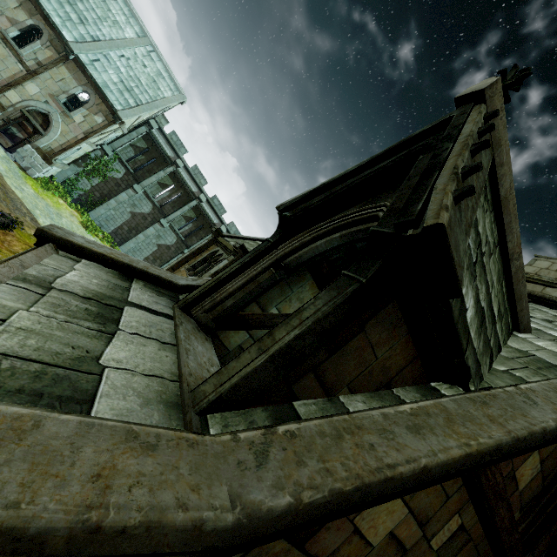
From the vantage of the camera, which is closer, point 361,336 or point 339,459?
point 339,459

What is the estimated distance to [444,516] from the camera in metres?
2.86

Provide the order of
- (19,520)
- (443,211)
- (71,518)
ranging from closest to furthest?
(19,520), (71,518), (443,211)

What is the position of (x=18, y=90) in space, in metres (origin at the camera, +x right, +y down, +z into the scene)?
(-16.91, -12.26, 18.12)

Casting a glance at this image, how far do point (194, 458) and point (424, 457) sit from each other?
161 centimetres

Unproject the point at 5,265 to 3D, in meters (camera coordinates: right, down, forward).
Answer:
(-2.87, -0.14, 2.93)

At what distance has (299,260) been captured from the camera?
4.55m

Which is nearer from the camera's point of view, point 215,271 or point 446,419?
point 446,419

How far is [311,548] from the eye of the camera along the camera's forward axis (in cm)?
211

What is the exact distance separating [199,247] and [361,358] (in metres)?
12.3

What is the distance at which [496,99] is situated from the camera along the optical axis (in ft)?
12.9

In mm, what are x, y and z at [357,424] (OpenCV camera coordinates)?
(632, 1170, 2234)

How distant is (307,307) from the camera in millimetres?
2633

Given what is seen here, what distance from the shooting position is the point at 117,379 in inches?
88.7

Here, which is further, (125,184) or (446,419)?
(125,184)

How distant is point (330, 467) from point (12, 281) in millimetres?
3428

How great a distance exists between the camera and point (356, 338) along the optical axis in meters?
2.79

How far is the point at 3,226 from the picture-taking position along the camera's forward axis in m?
12.6

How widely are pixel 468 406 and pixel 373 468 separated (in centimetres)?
151

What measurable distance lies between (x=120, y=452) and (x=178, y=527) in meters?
0.46

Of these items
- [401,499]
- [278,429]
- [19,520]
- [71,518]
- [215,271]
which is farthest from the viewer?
[215,271]

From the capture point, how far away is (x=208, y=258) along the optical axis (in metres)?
13.5

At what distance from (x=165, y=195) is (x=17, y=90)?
11601 millimetres
